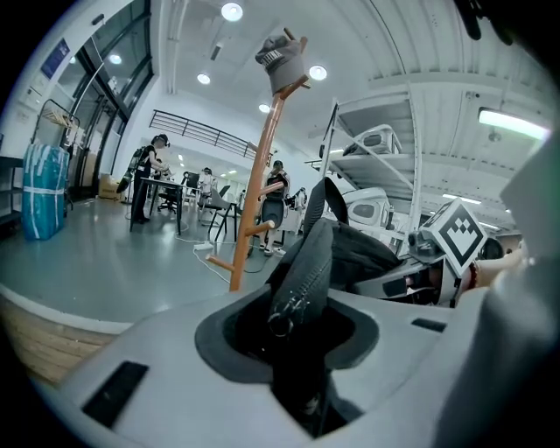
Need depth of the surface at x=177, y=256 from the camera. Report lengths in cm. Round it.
About 113 cm
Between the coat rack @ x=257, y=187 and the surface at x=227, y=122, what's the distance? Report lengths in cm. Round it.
About 656 cm
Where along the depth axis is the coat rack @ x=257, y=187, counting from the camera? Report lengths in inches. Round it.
About 12 in
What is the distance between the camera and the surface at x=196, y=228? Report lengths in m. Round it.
About 2.17 m
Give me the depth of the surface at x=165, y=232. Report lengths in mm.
About 1604 mm
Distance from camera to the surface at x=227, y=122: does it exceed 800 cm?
No
